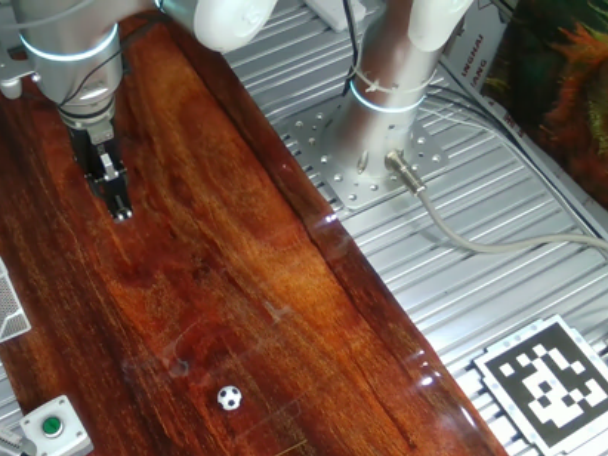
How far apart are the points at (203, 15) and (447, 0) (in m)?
0.429
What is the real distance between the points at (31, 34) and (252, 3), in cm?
21.6
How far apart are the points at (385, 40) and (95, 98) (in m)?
0.468
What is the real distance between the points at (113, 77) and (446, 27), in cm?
49.5
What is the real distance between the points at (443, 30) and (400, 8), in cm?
7.7
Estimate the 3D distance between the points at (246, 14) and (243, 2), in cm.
1.6
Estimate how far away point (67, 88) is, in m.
0.721
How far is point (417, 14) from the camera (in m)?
0.901
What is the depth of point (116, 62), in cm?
73.5
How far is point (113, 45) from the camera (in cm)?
72.3
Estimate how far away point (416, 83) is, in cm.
103.9
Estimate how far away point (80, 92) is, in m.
0.729
